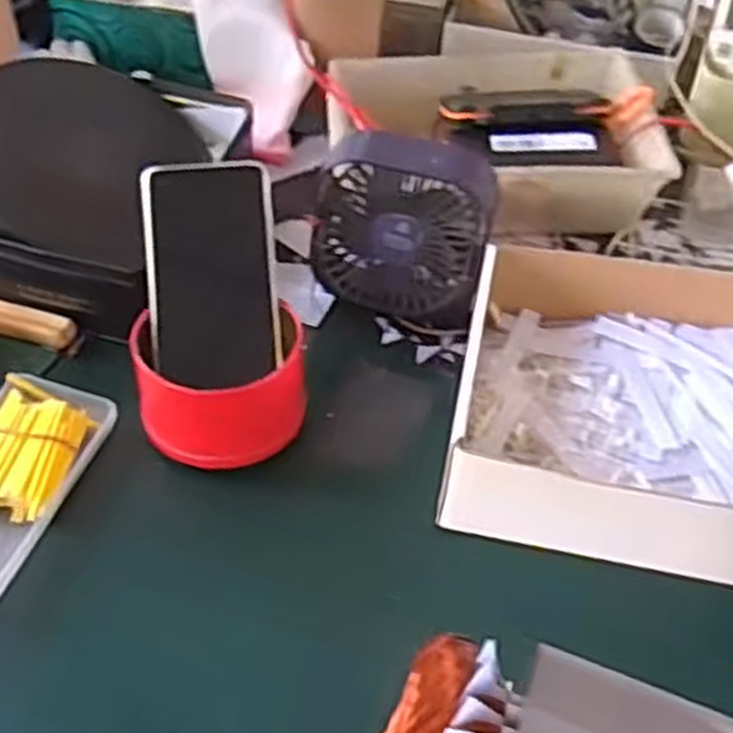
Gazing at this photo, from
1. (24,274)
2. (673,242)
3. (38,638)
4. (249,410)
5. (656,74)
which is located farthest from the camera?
(656,74)

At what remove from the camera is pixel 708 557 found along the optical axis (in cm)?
49.1

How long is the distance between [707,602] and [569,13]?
0.593 meters

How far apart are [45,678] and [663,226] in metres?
0.551

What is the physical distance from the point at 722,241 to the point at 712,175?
5.7cm

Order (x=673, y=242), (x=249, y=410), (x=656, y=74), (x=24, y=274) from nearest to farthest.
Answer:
(x=249, y=410) < (x=24, y=274) < (x=673, y=242) < (x=656, y=74)

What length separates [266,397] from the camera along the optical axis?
53.5cm

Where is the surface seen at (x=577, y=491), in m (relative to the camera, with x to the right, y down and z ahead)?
(0.109, 0.066, 0.481)

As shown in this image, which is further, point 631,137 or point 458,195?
point 631,137

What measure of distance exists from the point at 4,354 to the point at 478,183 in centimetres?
33.3

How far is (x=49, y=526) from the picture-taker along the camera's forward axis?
518 millimetres

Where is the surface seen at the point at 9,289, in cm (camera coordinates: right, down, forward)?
(-24.7, -5.3, 61.5)

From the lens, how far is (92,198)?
67.5 cm

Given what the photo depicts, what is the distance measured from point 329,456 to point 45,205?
0.275 m

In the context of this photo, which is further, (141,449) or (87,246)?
(87,246)

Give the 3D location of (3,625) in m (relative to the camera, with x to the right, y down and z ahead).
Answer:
(-0.202, 0.144, 0.481)

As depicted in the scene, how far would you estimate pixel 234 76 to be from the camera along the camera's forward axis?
78.7 cm

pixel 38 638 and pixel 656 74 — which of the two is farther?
pixel 656 74

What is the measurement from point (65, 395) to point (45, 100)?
0.782ft

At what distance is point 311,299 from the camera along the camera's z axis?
65.4 cm

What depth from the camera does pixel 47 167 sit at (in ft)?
2.139

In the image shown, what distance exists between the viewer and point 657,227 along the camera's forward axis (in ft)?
2.396

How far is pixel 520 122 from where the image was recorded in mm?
733
